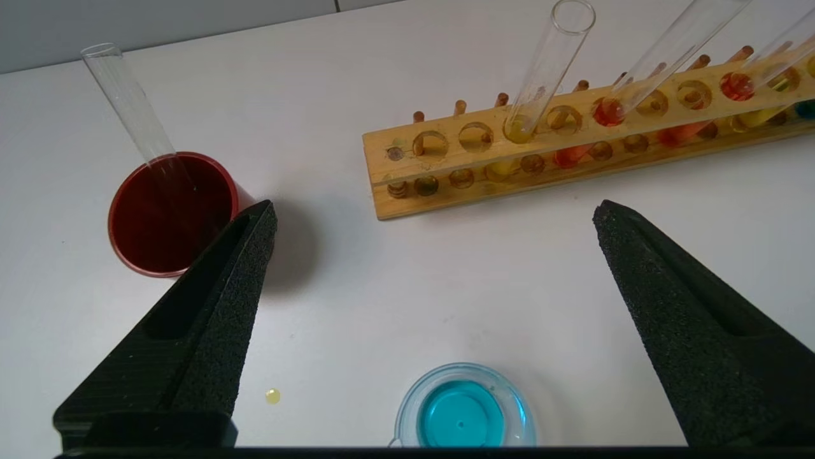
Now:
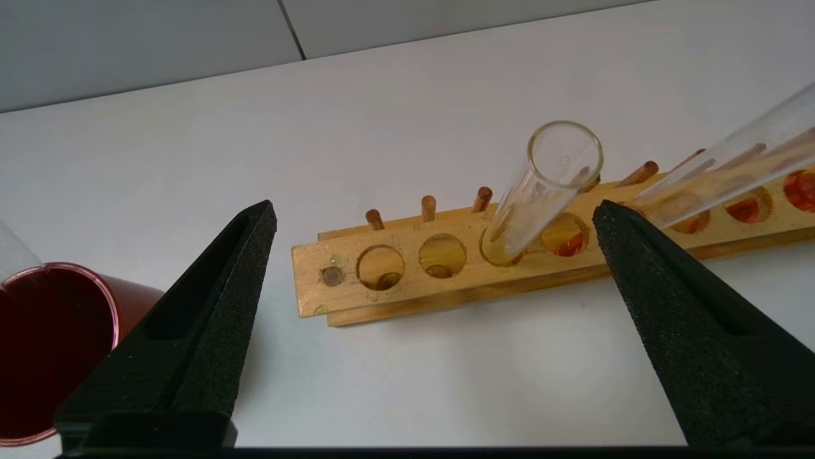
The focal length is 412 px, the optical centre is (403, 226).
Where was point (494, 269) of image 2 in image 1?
[514, 145]
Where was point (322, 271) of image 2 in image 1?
[387, 150]
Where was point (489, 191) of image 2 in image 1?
[506, 95]
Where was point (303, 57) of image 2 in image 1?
[337, 10]
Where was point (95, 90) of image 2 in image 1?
[160, 40]
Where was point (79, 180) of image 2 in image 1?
[153, 114]
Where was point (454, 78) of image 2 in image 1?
[466, 25]
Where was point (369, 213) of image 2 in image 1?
[416, 114]
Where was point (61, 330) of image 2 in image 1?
[174, 214]
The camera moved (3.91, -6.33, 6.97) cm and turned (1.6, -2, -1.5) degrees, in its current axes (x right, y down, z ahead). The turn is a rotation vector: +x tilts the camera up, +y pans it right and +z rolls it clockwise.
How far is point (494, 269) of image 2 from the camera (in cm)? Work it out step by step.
In image 1: (514, 145)
Lens distortion: small
Without the rotation = (514, 145) rotated by (-1.6, 2, 1.5) degrees = (531, 159)
Parallax in y = 159 − 269 = -110 px
Pixels from centre = 159 − 226 = -67 px
Depth = (focal length × move down − pixels from centre × move ahead) ÷ parallax = (412 × (-6.33) − (-67) × 6.97) ÷ (-110) = (-2607.96 − (-466.99)) ÷ (-110) = -2140.97 ÷ (-110) = 19.5 cm
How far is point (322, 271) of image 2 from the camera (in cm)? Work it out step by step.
In image 1: (387, 150)
Lens distortion: small
Without the rotation = (387, 150) rotated by (-1.6, 2, 1.5) degrees = (403, 162)
Parallax in y = 162 − 271 = -109 px
Pixels from centre = 162 − 226 = -64 px
Depth = (focal length × move down − pixels from centre × move ahead) ÷ parallax = (412 × (-6.33) − (-64) × 6.97) ÷ (-109) = (-2607.96 − (-446.08)) ÷ (-109) = -2161.88 ÷ (-109) = 19.8 cm
